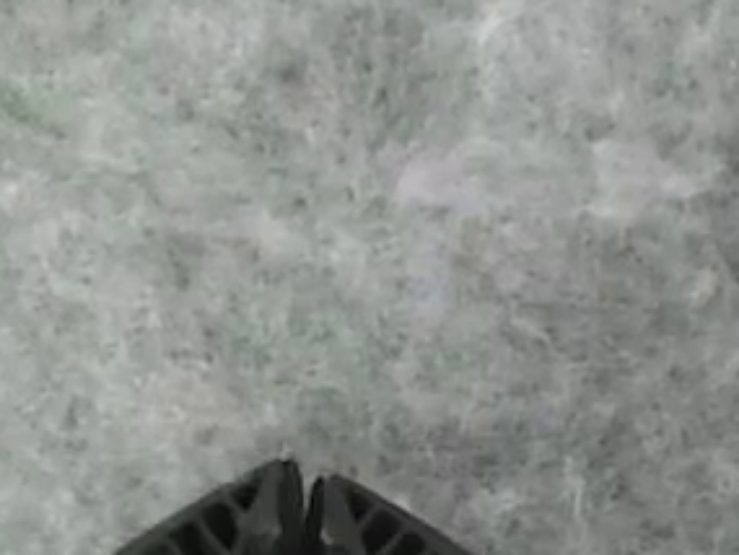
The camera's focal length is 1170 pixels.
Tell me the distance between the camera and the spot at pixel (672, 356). 14.1 cm
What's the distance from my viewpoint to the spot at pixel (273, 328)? 13.7 cm
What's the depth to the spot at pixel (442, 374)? 13.8 cm
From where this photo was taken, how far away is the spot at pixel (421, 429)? 13.7 cm
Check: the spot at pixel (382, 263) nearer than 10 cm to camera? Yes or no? no
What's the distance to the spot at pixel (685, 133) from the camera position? 14.5 cm
